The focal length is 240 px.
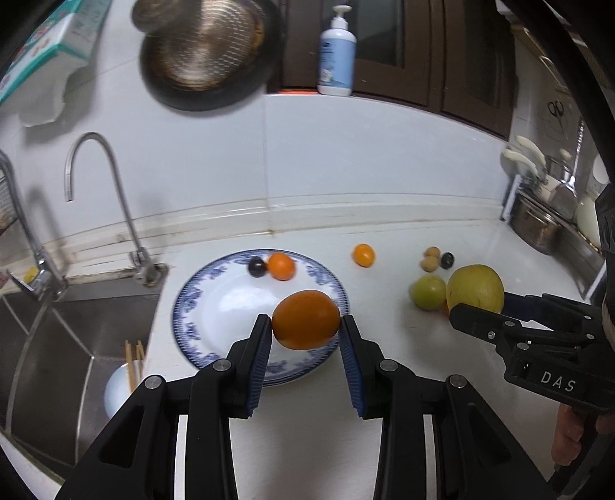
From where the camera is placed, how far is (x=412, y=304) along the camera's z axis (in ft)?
0.97

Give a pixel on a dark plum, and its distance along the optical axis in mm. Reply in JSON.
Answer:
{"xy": [256, 266], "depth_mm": 319}

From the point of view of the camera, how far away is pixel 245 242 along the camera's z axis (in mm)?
407

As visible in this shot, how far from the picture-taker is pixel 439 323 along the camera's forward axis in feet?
0.88

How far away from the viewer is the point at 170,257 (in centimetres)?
36.9

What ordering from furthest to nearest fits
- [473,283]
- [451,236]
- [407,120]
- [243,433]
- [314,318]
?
[451,236] → [407,120] → [243,433] → [473,283] → [314,318]

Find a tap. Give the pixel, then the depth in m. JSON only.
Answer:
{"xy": [122, 200], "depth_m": 0.250}

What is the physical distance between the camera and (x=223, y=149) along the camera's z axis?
1.093 ft

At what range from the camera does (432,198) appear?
476 millimetres

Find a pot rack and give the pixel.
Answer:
[546,223]

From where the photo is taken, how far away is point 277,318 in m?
0.12

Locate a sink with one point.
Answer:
(58, 339)

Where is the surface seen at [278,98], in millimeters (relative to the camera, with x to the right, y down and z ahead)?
(-41, -252, 301)

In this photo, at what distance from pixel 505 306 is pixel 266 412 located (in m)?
0.23

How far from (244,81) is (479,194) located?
62.4 centimetres

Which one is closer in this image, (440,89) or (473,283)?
(473,283)

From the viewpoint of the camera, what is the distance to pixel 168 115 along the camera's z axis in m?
0.27

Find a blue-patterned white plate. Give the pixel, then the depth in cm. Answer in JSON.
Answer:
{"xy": [199, 307], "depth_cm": 27.4}

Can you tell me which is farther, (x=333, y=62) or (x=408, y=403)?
(x=333, y=62)

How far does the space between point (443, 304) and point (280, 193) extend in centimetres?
31.9

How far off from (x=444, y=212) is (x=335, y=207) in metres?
0.29

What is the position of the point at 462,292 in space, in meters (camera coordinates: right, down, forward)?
(0.112, 0.022, 0.140)
